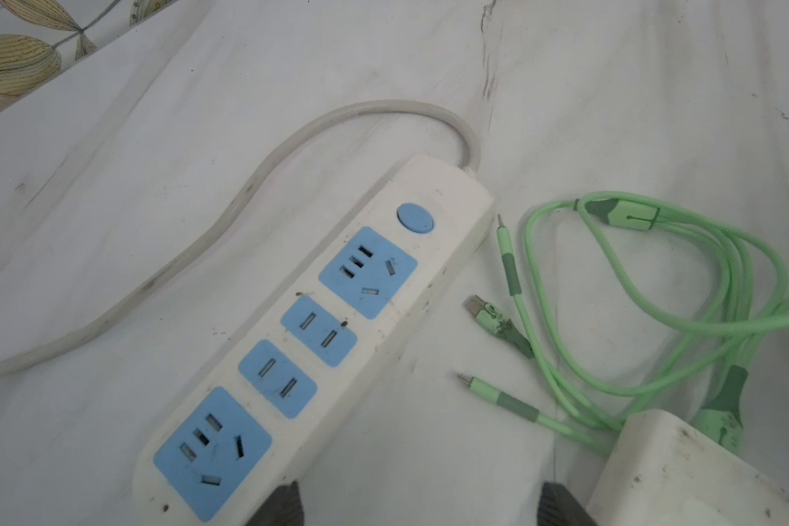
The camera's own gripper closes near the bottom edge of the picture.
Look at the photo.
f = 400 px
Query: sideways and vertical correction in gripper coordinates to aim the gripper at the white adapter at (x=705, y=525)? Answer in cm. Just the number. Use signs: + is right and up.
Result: 9.1, -3.6
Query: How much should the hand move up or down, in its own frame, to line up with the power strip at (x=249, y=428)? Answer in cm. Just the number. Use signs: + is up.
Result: -3.1
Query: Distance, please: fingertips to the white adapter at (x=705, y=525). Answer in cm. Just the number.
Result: 10.0
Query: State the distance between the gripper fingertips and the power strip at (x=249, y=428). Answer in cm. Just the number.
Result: 9.1
